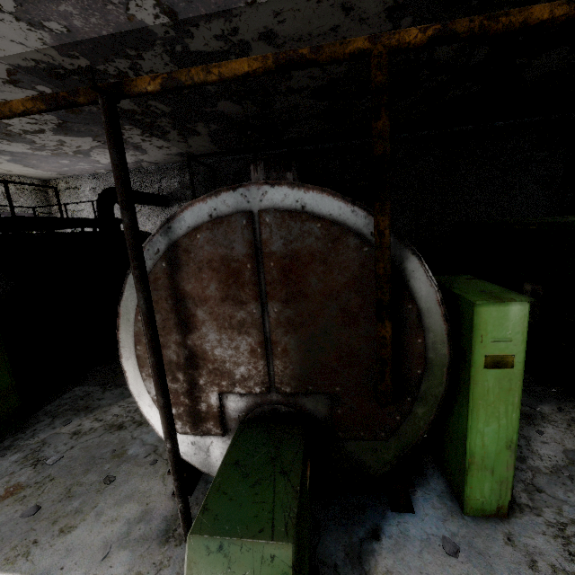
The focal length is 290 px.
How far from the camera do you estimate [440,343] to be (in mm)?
2814

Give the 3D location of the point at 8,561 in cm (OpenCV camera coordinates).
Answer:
(-303, 297, 312)

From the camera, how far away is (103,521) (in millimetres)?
3473

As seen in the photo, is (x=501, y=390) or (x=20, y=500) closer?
(x=501, y=390)

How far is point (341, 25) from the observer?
5398 mm

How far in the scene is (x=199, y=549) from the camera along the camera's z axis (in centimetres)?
190

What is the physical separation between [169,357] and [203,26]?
576cm

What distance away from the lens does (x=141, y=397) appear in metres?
3.46

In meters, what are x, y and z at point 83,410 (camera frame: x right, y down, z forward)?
(-4.16, 2.50, 5.86)

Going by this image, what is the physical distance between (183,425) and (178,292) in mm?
1623

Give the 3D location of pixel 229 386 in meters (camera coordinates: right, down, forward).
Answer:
(-0.65, 1.11, 3.21)

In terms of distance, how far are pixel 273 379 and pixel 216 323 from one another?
869 millimetres

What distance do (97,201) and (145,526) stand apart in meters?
11.0

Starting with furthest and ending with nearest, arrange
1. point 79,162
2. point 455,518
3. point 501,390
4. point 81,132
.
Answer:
point 79,162 > point 81,132 > point 455,518 > point 501,390

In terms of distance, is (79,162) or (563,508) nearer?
(563,508)

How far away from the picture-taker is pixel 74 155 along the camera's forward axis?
11875 millimetres

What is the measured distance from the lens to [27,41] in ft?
16.9

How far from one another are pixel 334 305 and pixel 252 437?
1511 millimetres

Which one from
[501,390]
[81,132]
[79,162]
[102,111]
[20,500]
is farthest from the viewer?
[79,162]

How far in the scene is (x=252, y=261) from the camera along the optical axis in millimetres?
2867

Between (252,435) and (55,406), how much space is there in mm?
5701

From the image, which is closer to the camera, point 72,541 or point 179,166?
point 72,541

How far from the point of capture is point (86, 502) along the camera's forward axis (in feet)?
12.3
